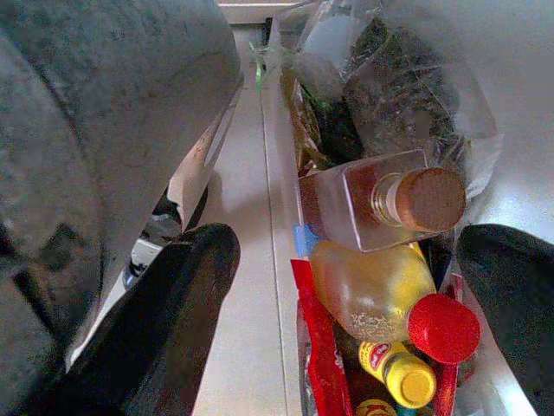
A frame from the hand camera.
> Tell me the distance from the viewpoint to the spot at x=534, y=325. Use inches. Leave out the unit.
2.9
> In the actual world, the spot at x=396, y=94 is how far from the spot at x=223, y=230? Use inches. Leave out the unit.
7.3
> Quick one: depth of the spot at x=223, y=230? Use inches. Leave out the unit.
3.6
